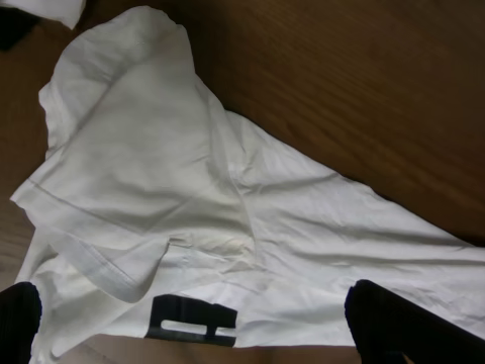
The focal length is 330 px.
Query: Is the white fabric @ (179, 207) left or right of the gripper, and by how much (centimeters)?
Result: Looks like 1.3 centimeters to the left.
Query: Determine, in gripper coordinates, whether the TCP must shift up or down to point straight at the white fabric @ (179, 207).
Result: Move the gripper down.
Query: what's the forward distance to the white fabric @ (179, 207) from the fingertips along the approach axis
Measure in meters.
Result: About 0.174 meters, forward only.
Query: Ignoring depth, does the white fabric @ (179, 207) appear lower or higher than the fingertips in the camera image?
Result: In the camera image, the white fabric @ (179, 207) appears higher than the fingertips.
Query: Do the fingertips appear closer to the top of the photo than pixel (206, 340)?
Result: Yes.
